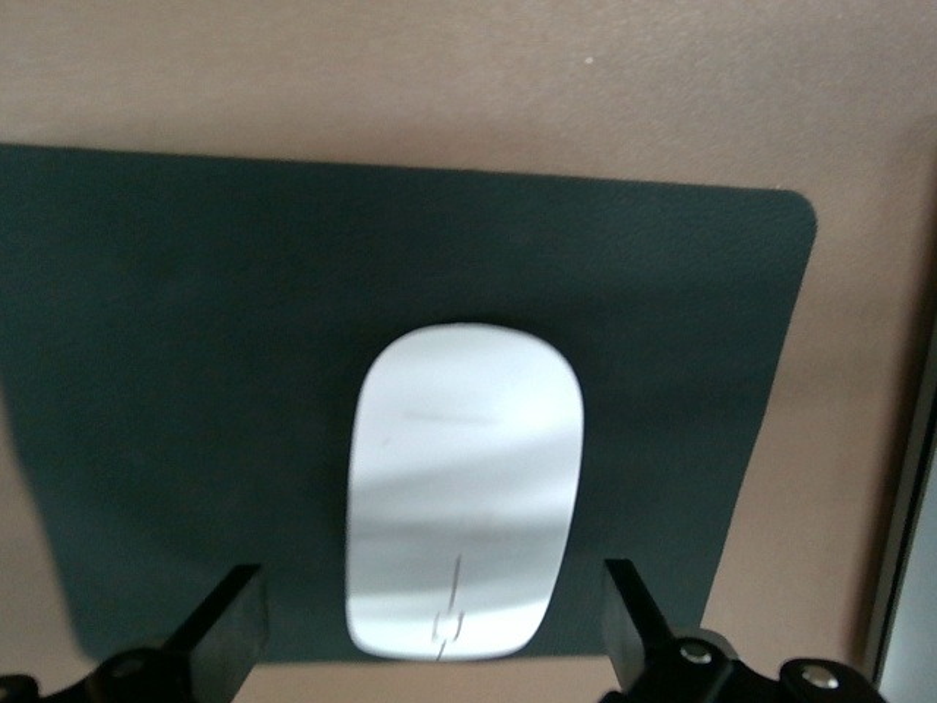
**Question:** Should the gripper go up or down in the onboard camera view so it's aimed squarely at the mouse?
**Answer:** up

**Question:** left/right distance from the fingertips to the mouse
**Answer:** right by 8 millimeters

